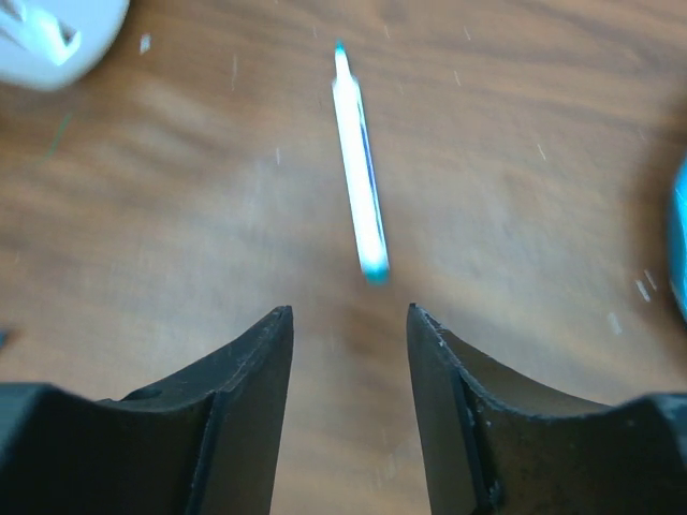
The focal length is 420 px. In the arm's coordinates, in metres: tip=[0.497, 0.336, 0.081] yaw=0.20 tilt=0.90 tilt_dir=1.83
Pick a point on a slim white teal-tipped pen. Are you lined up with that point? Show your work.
Slim white teal-tipped pen: pixel (356, 155)
Spot straight below the gripper: (357, 303)
Offset right in the picture ≈ 0.000 m
Offset up in the picture ≈ 0.071 m
Picture right, in the arm's axes = (cos(yaw), sin(yaw)) = (cos(0.20), sin(0.20)) = (0.980, 0.199)
Picture up, in the arm's axes = (-sin(yaw), cos(yaw)) = (-0.199, 0.980)
Move = offset right × picture right + offset up × picture up = 0.000 × (0.980, 0.199) + 0.071 × (-0.199, 0.980) = (-0.014, 0.070) m
Target = tip + move = (0.497, 0.336) + (-0.014, 0.070) = (0.483, 0.406) m
Length of the move = √((-0.014)² + 0.070²) = 0.071 m
Lined up (within 0.02 m)? 0.071 ≥ 0.02, so no
